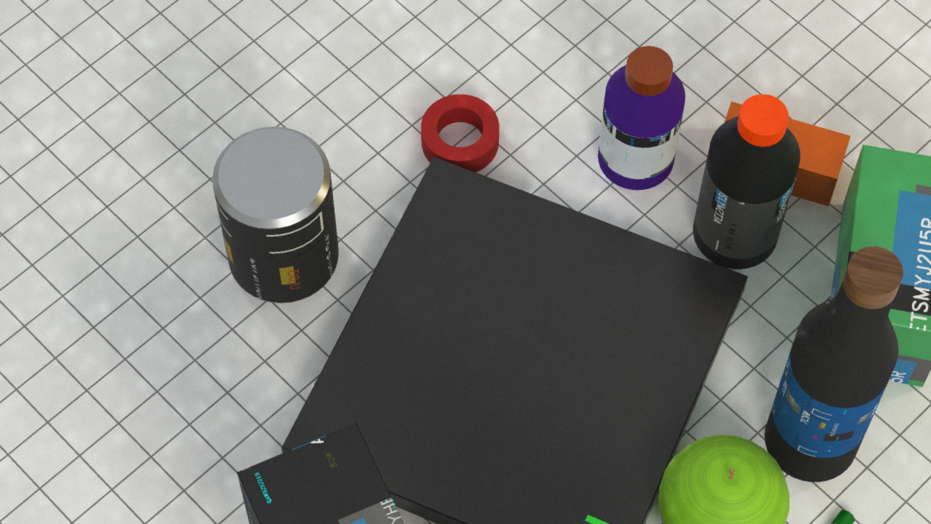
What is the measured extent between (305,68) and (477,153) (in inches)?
5.78

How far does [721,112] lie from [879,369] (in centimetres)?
31.2

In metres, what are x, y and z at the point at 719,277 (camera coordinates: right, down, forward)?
(0.167, 0.010, 1.363)

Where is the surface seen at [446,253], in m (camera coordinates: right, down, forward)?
(-0.013, -0.006, 1.370)

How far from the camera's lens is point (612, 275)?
4.472ft

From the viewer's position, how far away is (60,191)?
1415 millimetres

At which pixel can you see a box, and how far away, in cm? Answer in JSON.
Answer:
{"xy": [521, 358], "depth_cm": 133.4}

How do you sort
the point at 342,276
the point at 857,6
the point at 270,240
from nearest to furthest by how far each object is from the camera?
the point at 270,240 → the point at 342,276 → the point at 857,6

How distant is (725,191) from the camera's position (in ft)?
4.302

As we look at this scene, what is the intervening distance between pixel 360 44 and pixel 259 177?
0.214 meters

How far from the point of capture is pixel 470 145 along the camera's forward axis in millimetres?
1411

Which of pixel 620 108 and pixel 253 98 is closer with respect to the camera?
pixel 620 108

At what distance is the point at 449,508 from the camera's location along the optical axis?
1285mm

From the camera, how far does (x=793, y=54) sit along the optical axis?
1471mm

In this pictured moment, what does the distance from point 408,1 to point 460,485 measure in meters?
0.385

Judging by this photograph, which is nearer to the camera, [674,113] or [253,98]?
[674,113]

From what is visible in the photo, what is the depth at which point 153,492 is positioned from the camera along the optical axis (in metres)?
1.312

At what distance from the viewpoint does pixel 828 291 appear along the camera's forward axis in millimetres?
1381
